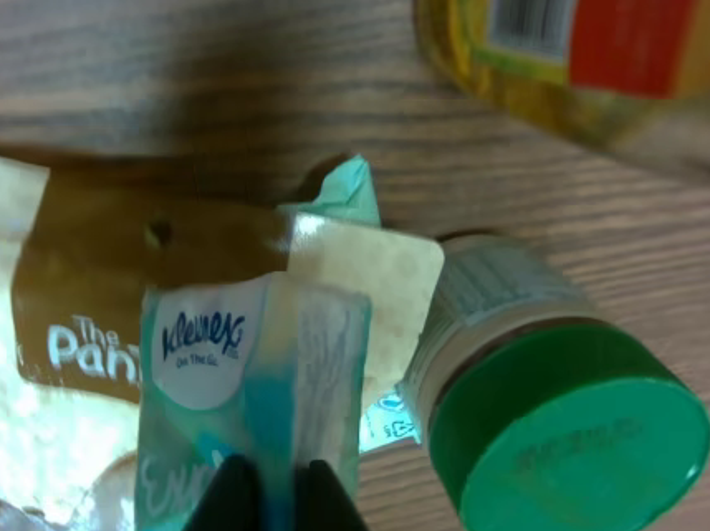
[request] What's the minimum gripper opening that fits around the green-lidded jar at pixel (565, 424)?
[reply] About 3 inches
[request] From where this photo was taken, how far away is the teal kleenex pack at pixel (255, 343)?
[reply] About 4 inches
